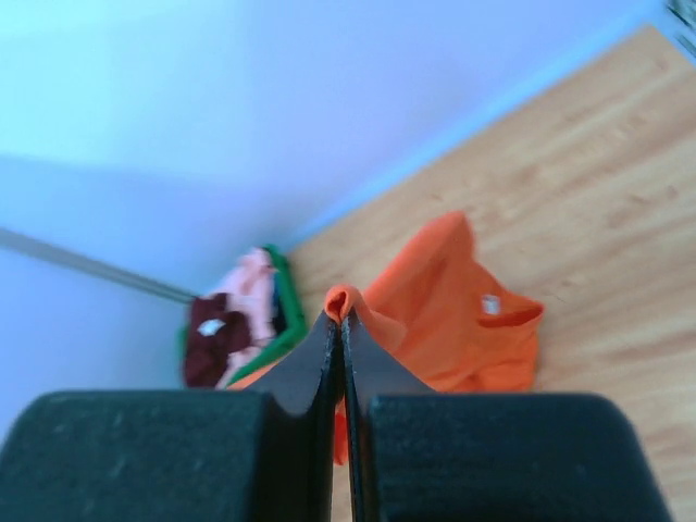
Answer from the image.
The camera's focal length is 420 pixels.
<question>Checking: how far is the spot at pixel (x=554, y=287) from my camera right now in mm? A rough figure will do.</question>
<answer>Roughly 585 mm.</answer>
<question>Order the spot at pixel (x=552, y=240) and the spot at pixel (x=323, y=225) by distance to the camera: which is closest?</question>
<answer>The spot at pixel (x=552, y=240) is nearer the lens.</answer>
<question>Quick check: how far is the spot at pixel (x=552, y=240) from the spot at pixel (x=554, y=287) in mm? A rough figure will do.</question>
<answer>Roughly 71 mm in a straight line.</answer>
<question>Guess how far the spot at pixel (x=27, y=389) is from the lens. [mm] A rough figure will do.</question>
<answer>801 mm or so.</answer>
<question>What's the straight distance from the spot at pixel (x=27, y=389) over to the spot at pixel (x=76, y=45) in mm? A rough figure will do.</question>
<answer>637 mm</answer>
<question>What is the depth value of the spot at pixel (x=238, y=183) in mm? A rough figure will do.</question>
<answer>Close to 847 mm.</answer>
